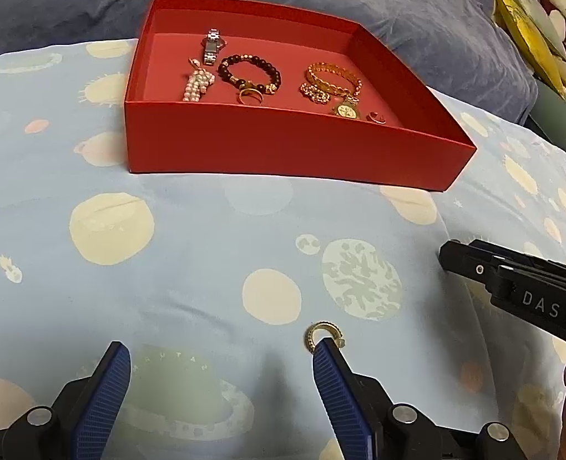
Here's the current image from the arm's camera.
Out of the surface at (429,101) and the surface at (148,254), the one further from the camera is the surface at (429,101).
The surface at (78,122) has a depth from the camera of 20.2 centimeters.
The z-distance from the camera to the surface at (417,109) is 28.8 centimeters.
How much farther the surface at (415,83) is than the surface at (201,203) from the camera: 10.0 centimeters.
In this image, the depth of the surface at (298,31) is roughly 35.8 centimeters.
